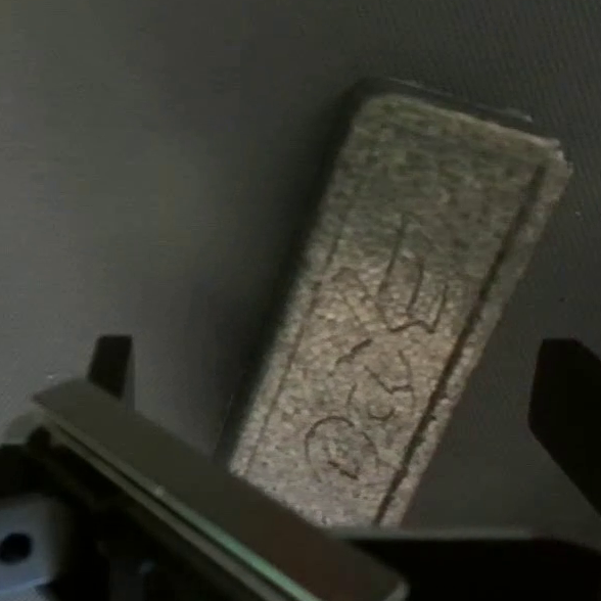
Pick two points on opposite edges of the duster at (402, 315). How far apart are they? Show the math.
Physical size ≈ 5.5 cm
Endpoints: (296, 264), (481, 354)
Size in pixels = sqrt((481 - 296)^2 + (354 - 264)^2) = 206 px
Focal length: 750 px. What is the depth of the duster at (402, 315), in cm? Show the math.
Distance from the camera = focal length * physical size / size in pixels = 750 * 5.5 / 206 = 20.0 cm
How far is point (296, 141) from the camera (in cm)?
20.5
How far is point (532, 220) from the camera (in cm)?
19.2
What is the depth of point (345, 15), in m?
0.194
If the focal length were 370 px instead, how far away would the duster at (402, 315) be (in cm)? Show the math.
Distance from the camera = focal length * physical size / size in pixels = 370 * 5.5 / 206 = 9.9 cm
